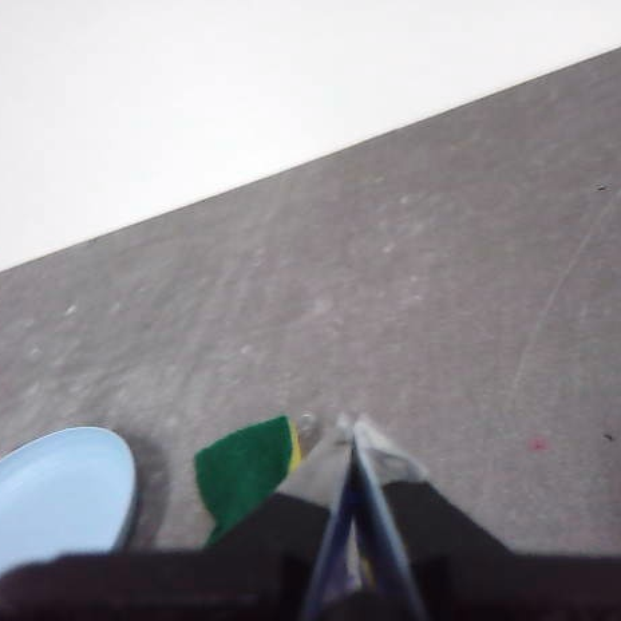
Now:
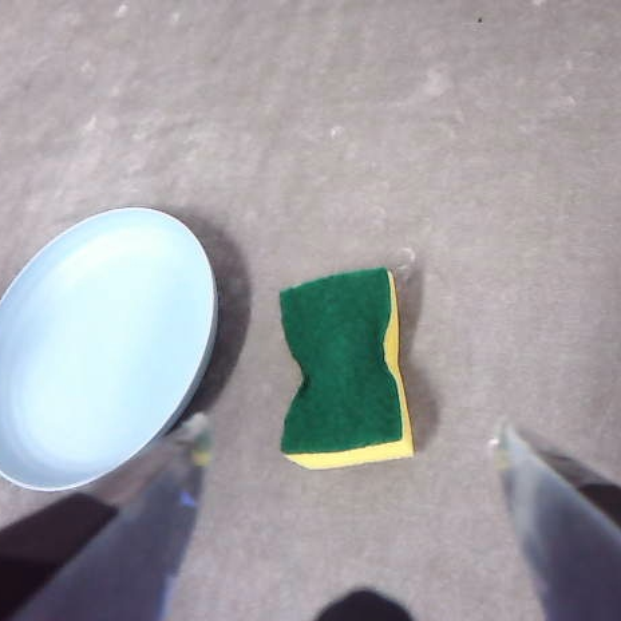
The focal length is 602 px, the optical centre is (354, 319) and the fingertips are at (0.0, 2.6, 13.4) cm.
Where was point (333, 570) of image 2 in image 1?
out of view
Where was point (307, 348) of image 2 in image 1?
[218, 493]
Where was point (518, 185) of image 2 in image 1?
[389, 353]
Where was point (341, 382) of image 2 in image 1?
[249, 508]
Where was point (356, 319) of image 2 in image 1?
[261, 458]
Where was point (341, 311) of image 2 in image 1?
[248, 453]
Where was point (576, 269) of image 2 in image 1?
[440, 397]
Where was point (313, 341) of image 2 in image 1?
[224, 485]
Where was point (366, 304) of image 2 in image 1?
[270, 444]
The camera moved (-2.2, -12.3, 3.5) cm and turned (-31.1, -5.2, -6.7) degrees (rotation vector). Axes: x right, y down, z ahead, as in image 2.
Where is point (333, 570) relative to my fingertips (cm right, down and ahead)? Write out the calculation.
Same point in image 1: out of view, so can't triangulate
Estimated depth ≈ 31.1 cm
Right of the camera = (x - centre x) · depth / focal length = (333 - 354) · 31.1 / 602 = -1.1 cm
Down from the camera = (y - centre y) · depth / focal length = (570 - 319) · 31.1 / 602 = 13.0 cm
Offset = (right, down, depth) - fingertips = (-1.1, 13.0, 31.1) - (0.0, 2.6, 13.4) = (-1.1, 10.4, 17.7) cm
Would the fingertips close on that exact spot? no
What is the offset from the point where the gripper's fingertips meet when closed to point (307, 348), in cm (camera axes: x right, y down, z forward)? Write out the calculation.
Same point in image 1: (218, 493)
Lens distortion: small
Without the rotation = (218, 493) rotated by (31.1, 5.2, 6.7) degrees = (276, 145)
Shift in y = 145 - 348 = -203 px
Pixels from centre = 145 - 319 = -174 px
Depth = (focal length · move down - pixels from centre · move ahead) / shift = (602 · (-12.3) - (-174) · 3.5) / (-203) = (-7404.6 - (-609)) / (-203) = -6795.6 / (-203) = 33.5 cm
Right of the camera = (x - centre x) · depth / focal length = (307 - 354) · 33.5 / 602 = -2.6 cm
Down from the camera = (y - centre y) · depth / focal length = (348 - 319) · 33.5 / 602 = 1.6 cm
Offset = (right, down, depth) - fingertips = (-2.6, 1.6, 33.5) - (0.0, 2.6, 13.4) = (-2.6, -1.0, 20.1) cm
Would the fingertips close on that exact spot? no
